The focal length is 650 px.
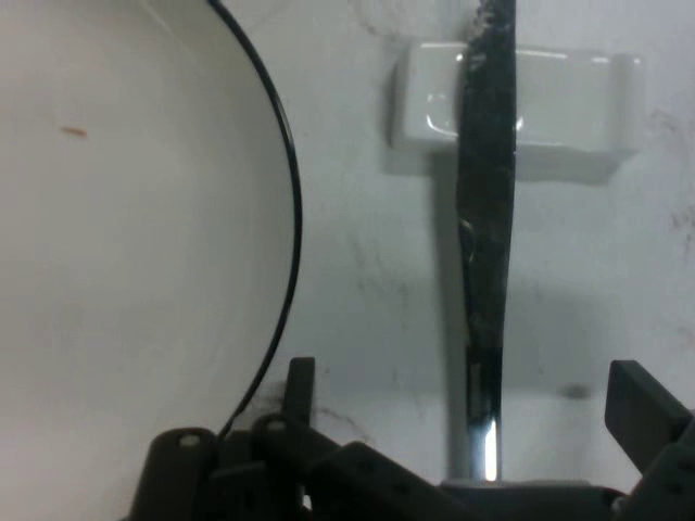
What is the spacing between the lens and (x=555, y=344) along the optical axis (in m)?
0.204

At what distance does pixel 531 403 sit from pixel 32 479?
149mm

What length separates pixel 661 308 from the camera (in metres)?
0.206

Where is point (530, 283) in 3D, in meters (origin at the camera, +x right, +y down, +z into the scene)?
(0.057, 0.008, 0.205)

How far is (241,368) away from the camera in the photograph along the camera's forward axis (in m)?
0.189

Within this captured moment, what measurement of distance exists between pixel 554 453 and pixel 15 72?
20.1 centimetres

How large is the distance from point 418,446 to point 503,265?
0.200ft

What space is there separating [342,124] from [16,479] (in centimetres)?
14.3

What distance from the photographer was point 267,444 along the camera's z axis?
0.123 m

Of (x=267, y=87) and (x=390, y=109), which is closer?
(x=267, y=87)

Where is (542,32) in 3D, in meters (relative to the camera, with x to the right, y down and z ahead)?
(0.062, -0.073, 0.212)

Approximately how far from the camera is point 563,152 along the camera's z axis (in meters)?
0.197

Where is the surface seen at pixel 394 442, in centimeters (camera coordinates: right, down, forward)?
(1.4, 5.6, 20.1)

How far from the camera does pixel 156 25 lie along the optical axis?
0.654 feet

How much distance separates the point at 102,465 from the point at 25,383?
0.034m

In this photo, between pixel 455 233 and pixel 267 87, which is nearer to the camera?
pixel 267 87

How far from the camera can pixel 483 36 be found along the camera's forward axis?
0.641 feet

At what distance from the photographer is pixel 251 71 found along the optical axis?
187 millimetres

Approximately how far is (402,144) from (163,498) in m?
0.131

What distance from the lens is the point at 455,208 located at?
0.672ft
